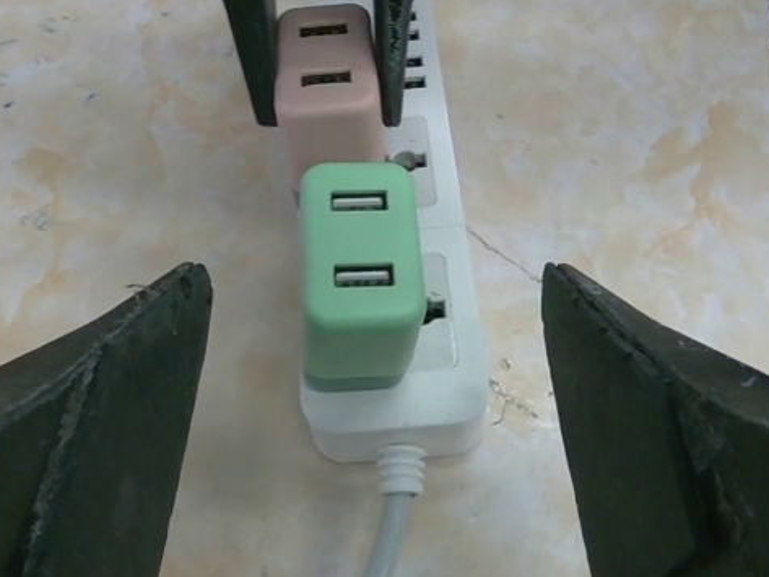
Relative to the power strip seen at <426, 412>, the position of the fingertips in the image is higher.
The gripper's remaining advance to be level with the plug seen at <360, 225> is 1.0 centimetres.
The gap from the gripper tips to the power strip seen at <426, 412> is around 4.7 centimetres.
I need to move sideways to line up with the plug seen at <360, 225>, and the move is 0.3 centimetres to the left.
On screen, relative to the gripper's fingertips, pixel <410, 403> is lower.
